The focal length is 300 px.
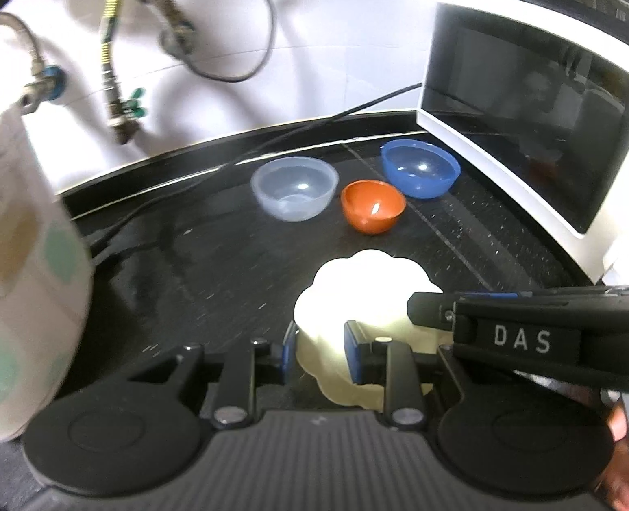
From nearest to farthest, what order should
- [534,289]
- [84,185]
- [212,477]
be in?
[212,477]
[534,289]
[84,185]

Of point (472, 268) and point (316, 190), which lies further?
point (316, 190)

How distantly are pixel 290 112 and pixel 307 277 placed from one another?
0.866 feet

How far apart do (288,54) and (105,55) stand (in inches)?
9.25

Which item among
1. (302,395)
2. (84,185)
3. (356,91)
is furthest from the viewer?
(356,91)

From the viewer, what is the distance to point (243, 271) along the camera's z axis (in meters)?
0.278

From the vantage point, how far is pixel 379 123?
1.511 feet

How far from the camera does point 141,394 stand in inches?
2.43

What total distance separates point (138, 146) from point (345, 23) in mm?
331

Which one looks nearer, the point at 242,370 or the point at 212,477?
the point at 212,477

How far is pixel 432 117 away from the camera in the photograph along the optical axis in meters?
0.413

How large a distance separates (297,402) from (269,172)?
24.4 centimetres

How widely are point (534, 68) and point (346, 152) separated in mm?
295

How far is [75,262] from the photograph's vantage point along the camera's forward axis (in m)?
0.206

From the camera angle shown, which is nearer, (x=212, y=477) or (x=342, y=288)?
(x=212, y=477)

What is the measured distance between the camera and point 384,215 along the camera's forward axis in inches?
12.63

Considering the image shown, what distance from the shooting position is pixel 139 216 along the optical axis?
328mm

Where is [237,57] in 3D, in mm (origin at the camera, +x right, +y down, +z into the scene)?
(-98, -248, 316)

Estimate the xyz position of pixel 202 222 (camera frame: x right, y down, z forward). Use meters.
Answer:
(-0.124, -0.036, 0.321)

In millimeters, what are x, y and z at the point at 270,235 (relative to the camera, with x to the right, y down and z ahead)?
(-45, -20, 309)

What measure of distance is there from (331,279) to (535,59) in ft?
1.082

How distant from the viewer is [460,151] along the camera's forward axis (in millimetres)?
385

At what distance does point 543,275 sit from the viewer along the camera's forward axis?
0.279 meters
